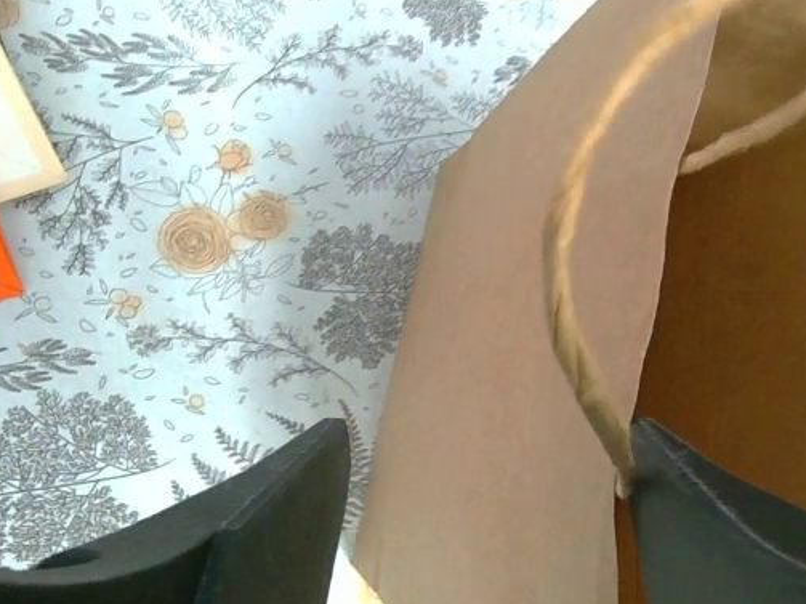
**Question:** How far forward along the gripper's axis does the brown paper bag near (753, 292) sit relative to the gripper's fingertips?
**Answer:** 5.6 in

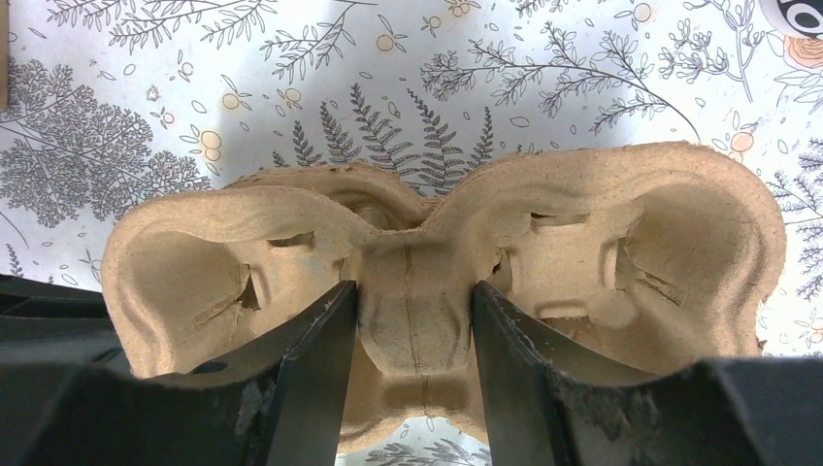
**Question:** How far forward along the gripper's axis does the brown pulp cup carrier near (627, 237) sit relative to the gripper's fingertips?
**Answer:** 0.6 in

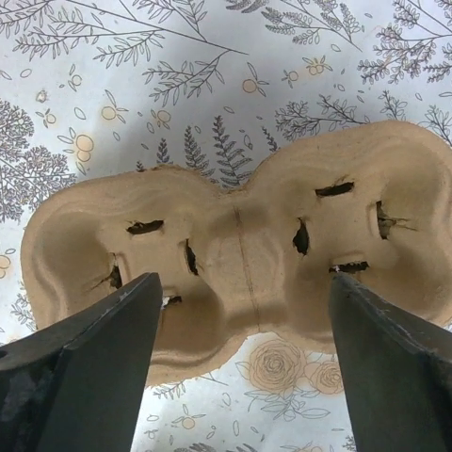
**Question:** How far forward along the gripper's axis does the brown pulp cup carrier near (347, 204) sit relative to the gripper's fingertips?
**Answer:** 2.9 in

